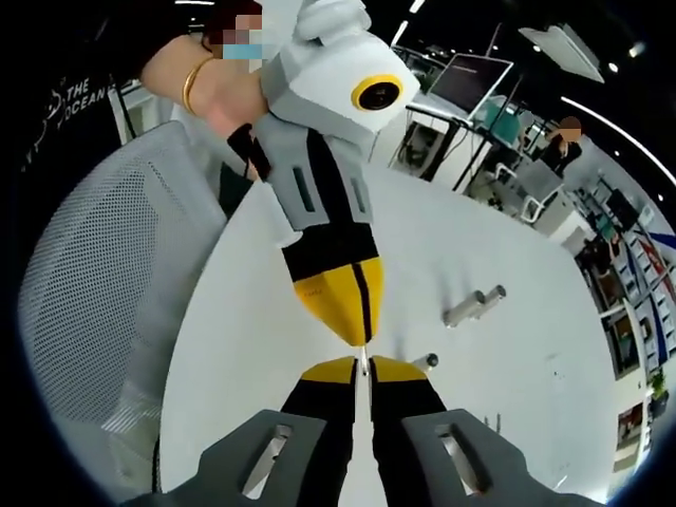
> Say the depth of pixel x=368, y=405.
18.5 cm
> Please estimate how far pixel x=527, y=375 lies from pixel x=484, y=128.
180.6 cm
> Distance from pixel x=417, y=168 to pixel x=368, y=405?
238.4 cm
> Looking at this photo, would you say pixel x=360, y=304 is nearer to the camera than pixel x=527, y=375? Return a boolean.
true
> How far is pixel x=258, y=194 from pixel x=360, y=304?
29.7 cm
> is pixel x=484, y=128 more distant from the lens than pixel x=258, y=194
Return a boolean.
true
